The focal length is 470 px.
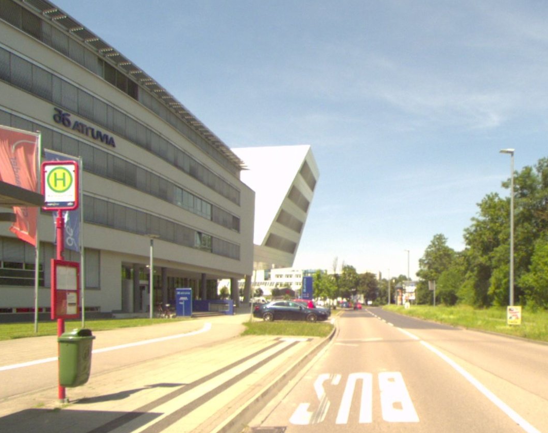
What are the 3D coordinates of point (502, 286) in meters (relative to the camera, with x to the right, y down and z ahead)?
(28.24, 8.10, 53.47)

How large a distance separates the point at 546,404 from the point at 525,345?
10.8 m

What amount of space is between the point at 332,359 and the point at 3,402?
7.83 m

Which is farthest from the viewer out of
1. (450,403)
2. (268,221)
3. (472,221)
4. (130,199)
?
(268,221)

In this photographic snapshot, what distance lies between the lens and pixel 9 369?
33.7 ft

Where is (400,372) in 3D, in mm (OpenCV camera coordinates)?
(2927, 3531, 10069)

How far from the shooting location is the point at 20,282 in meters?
29.2

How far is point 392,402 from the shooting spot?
7.08 metres

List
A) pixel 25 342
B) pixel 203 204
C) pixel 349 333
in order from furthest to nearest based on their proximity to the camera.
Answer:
pixel 203 204 → pixel 349 333 → pixel 25 342

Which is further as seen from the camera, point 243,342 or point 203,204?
point 203,204

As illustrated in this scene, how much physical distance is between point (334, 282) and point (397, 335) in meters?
52.3

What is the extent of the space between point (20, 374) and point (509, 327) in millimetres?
19220

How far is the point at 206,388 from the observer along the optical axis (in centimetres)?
788

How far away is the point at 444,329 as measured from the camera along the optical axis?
998 inches

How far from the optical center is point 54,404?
619 cm

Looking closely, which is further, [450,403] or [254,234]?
[254,234]

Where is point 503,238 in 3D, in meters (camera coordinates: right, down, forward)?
(30.67, 2.48, 58.68)

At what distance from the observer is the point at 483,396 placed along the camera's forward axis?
7082 mm

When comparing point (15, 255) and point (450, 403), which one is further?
point (15, 255)

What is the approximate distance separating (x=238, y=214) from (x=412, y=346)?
4397cm

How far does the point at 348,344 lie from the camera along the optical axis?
16.5 m

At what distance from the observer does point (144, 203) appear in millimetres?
38518

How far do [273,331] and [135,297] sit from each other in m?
21.2
